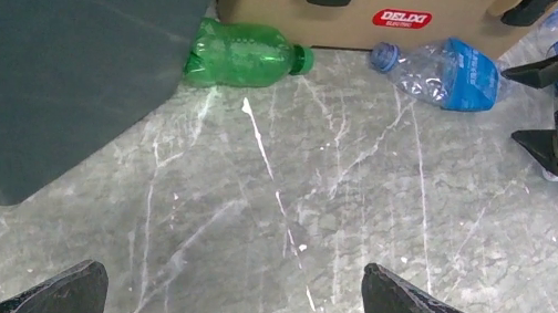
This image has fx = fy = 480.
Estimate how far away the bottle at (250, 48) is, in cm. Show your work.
Physical size ≈ 6.1 cm
Opposite edges: (246, 86), (254, 25)
Size in pixels = √((254 - 246)² + (86 - 25)²) = 62 px
Depth = focal length · physical size / size in pixels = 480 · 6.1 / 62 = 47.2 cm
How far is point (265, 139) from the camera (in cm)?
49.9
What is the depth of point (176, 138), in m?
0.467
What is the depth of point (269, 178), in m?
0.480
